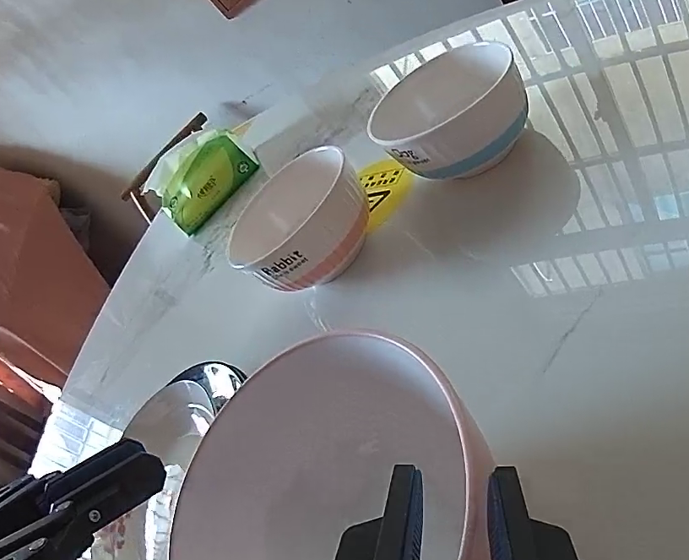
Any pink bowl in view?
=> yes
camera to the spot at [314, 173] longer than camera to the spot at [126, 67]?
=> no
